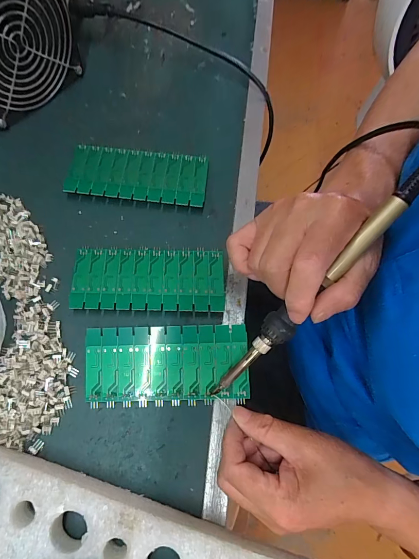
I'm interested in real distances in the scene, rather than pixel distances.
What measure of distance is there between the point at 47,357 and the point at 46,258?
0.320 feet

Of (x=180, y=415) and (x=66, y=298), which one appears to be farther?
(x=66, y=298)

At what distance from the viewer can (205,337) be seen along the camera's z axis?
0.27 metres

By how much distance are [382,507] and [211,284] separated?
0.20 m

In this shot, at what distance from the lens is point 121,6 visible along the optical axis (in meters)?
0.44

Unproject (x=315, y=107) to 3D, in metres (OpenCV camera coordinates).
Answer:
(0.419, -0.687, 1.532)

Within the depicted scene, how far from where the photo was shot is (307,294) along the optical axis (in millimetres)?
208

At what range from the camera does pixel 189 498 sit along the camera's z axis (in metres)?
0.23

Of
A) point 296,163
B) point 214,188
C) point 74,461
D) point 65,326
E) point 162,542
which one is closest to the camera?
point 162,542

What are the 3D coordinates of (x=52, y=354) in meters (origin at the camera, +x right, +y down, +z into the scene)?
(-0.140, 0.068, 0.255)

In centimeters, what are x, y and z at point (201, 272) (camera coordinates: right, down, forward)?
(-1.1, -0.2, 29.8)

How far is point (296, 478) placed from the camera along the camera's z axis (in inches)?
7.96

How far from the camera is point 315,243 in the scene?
0.21 metres

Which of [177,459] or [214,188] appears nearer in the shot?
[177,459]

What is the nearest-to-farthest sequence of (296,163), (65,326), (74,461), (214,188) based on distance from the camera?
(74,461)
(65,326)
(214,188)
(296,163)

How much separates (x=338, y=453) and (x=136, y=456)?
153 mm

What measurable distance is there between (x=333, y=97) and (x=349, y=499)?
169.3 cm

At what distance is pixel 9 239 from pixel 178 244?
163 millimetres

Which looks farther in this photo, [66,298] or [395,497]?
[66,298]

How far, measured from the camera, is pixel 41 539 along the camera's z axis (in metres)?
0.18

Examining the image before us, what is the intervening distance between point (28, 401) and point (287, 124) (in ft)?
4.85

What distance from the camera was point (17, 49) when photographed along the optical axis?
0.31 metres

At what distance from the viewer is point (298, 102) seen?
1499 millimetres
